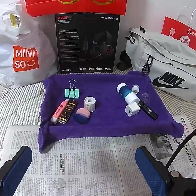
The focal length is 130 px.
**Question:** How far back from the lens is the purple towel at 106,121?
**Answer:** It's 31.5 cm away.

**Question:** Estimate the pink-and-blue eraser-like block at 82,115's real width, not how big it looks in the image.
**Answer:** Close to 3.6 cm.

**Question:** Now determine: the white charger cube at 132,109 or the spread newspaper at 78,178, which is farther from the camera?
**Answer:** Probably the white charger cube.

